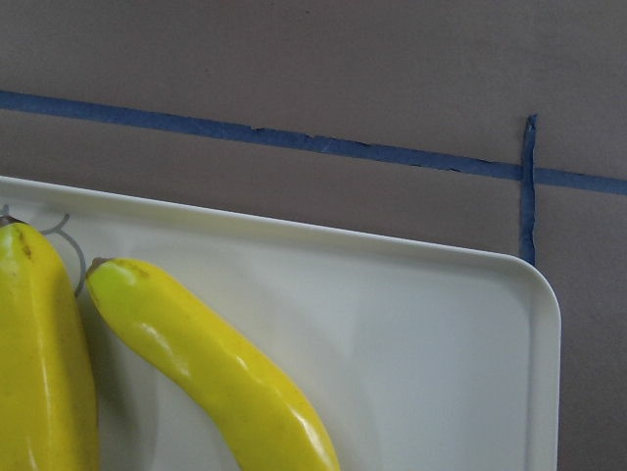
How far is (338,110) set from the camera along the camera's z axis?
26.4cm

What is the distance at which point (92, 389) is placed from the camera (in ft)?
0.662

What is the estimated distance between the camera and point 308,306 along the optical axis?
0.241m

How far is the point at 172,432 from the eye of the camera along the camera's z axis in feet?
0.726

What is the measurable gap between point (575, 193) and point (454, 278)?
0.098 m

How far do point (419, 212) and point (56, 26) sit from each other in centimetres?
22.6

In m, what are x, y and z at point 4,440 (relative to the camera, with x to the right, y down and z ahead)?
(-0.121, 0.079, 0.177)

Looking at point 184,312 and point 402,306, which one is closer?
point 184,312

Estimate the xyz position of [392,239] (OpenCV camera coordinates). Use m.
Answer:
(0.042, 0.001, 0.247)

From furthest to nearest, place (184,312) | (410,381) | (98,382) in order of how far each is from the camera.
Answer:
(410,381)
(98,382)
(184,312)

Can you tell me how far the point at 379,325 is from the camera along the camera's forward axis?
0.245 m

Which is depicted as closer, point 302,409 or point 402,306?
point 302,409

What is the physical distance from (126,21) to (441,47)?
0.185 m

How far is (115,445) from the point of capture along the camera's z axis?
0.216m

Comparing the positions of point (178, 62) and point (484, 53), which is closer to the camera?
point (178, 62)

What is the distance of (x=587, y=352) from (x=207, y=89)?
26.3 centimetres

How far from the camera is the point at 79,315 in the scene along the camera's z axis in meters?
0.223

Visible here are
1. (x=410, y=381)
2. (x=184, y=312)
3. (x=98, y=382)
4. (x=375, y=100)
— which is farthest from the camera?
(x=375, y=100)

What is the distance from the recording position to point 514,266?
25.4cm

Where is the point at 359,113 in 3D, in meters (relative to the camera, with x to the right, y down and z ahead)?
(0.026, -0.073, 0.266)

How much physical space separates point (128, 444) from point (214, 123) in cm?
16.9

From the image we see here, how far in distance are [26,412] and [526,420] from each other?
9.44 inches

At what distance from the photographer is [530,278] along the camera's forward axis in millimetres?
255
